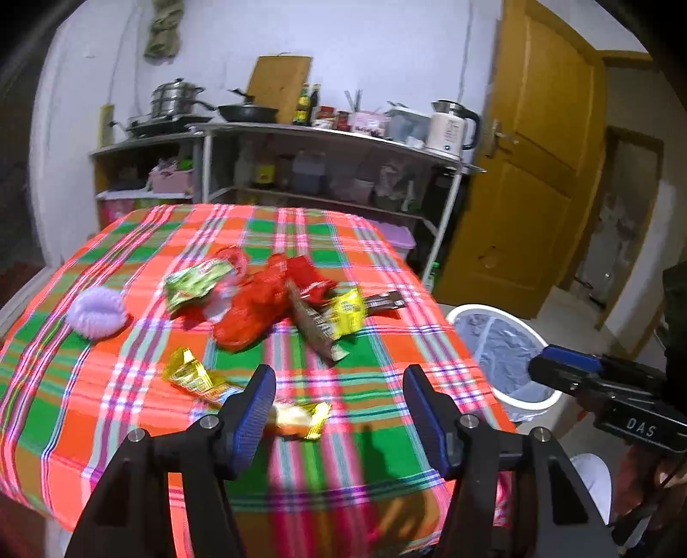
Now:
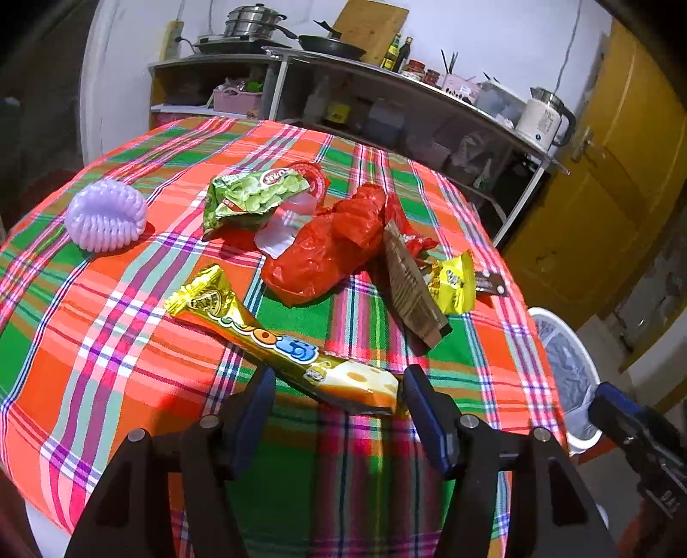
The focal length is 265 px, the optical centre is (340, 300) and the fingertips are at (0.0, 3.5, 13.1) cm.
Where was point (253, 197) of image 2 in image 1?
[196, 285]
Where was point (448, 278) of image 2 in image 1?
[343, 307]
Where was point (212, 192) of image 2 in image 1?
[167, 287]
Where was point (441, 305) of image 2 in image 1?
[342, 328]
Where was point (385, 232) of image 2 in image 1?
[287, 289]
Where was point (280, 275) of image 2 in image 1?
[223, 333]
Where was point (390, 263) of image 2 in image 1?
[293, 310]
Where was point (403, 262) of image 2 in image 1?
[304, 307]
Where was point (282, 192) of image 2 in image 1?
[215, 276]
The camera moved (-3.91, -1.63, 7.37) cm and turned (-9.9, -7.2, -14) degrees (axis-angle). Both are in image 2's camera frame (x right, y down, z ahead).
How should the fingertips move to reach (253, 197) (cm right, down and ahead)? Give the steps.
Same point in image 1: (196, 285)
Lens distortion: noticeable, but triangulation still works here
Corrected for the turn = (196, 285) rotated by (9.9, 7.2, 14) degrees = (245, 211)
Disparity in y = 211 - 197 = 14 px
Pixels from centre = 211 - 300 = -89 px
Depth = (focal length * move down - pixels from centre * move ahead) / disparity = (265 * (-1.63) - (-89) * 7.37) / 14 = (-431.95 - (-655.93)) / 14 = 223.98 / 14 = 16.0 cm
Right of the camera ~ -5.8 cm
Down from the camera ~ -6.8 cm
From the fingertips = (right, down, depth) - fingertips = (-5.8, -6.8, 16.0) - (0.0, 3.5, 13.1) = (-5.8, -10.3, 2.9) cm
If I closed now, would that point be between the fingertips? no
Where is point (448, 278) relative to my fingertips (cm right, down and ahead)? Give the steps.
Same point in image 1: (343, 307)
Lens distortion: too large to triangulate
Depth ~ 17.8 cm
Right of the camera ~ 7.7 cm
Down from the camera ~ -1.6 cm
From the fingertips = (right, down, depth) - fingertips = (7.7, -1.6, 17.8) - (0.0, 3.5, 13.1) = (7.7, -5.1, 4.7) cm
If I closed now, would that point be between the fingertips? no
